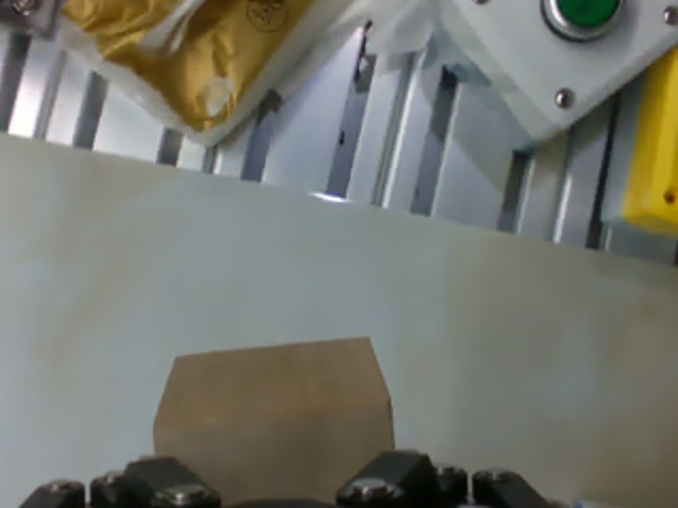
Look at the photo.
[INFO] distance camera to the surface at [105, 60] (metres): 0.397
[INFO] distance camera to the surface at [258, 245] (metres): 0.439
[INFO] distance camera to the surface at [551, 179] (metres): 0.446
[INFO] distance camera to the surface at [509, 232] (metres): 0.446
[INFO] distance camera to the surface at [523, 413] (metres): 0.440
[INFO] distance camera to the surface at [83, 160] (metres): 0.438
